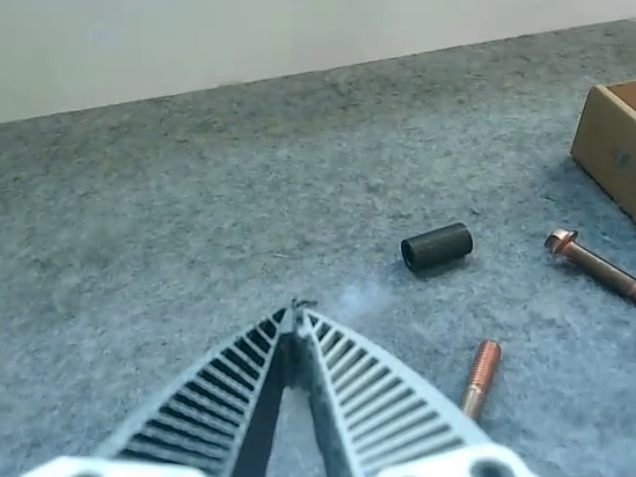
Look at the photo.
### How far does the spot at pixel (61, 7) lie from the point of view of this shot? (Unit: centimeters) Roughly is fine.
approximately 39 centimeters

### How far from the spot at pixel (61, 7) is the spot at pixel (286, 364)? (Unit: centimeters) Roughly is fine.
approximately 37 centimeters

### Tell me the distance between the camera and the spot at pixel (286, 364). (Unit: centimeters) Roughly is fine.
approximately 13 centimeters

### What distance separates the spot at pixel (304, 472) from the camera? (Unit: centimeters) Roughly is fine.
approximately 21 centimeters

